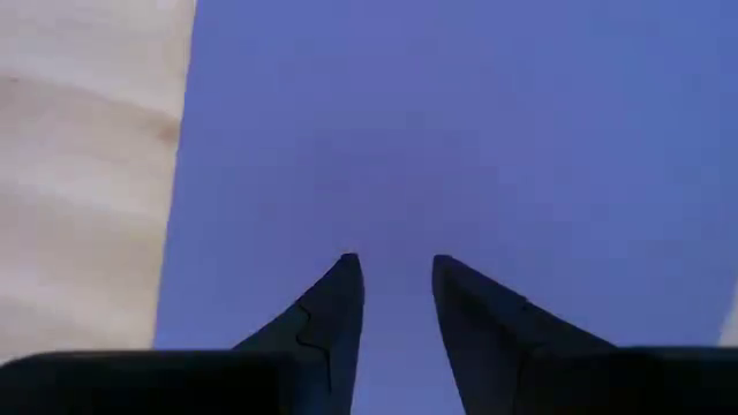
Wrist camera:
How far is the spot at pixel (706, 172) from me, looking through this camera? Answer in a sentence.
Seen from the camera, the spot at pixel (706, 172) lies at a depth of 15 centimeters.

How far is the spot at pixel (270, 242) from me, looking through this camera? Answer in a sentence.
Seen from the camera, the spot at pixel (270, 242) lies at a depth of 16 centimeters.

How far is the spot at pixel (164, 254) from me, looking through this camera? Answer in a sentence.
Seen from the camera, the spot at pixel (164, 254) lies at a depth of 16 centimeters.

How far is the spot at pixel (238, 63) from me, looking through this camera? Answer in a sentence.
Seen from the camera, the spot at pixel (238, 63) lies at a depth of 15 centimeters.

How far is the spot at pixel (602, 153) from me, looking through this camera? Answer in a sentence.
Seen from the camera, the spot at pixel (602, 153) lies at a depth of 15 centimeters.

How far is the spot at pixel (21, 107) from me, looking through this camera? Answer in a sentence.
Seen from the camera, the spot at pixel (21, 107) lies at a depth of 15 centimeters.

